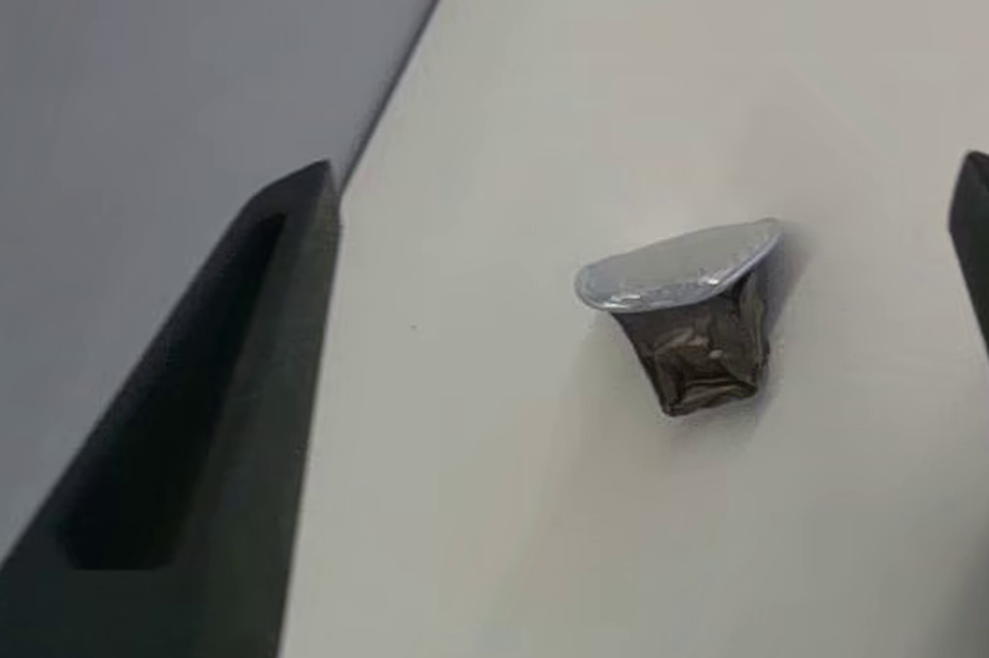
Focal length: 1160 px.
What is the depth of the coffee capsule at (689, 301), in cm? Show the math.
Actual size ~ 3.1 cm
Opposite edges: (672, 237), (719, 405)
Apparent size = sqrt((719 - 672)**2 + (405 - 237)**2) = 174 px
Depth = focal length * actual size / apparent size = 1160 * 3.1 / 174 = 20.7 cm
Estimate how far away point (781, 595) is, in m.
0.205
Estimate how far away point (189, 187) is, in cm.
21.3
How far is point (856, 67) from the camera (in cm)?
21.1
